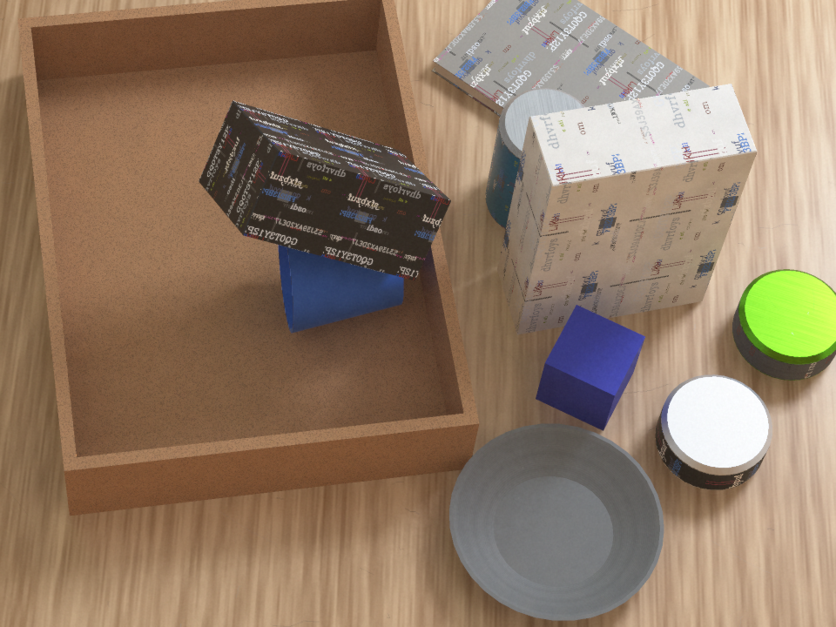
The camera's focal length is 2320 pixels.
The z-distance from the camera to the block at 589,367 is 1.74 m.
The scene depth at the spot at pixel 111,56 is 1.88 m.
From the lens, the box at 323,192 is about 1.66 m away.
The distance between the lens and the can at 713,432 is 1.75 m.
The camera sees the spot at pixel 255,499 at a depth of 1.73 m.
The vector from the box at 323,192 to the can at 713,432 has a length of 0.35 m.
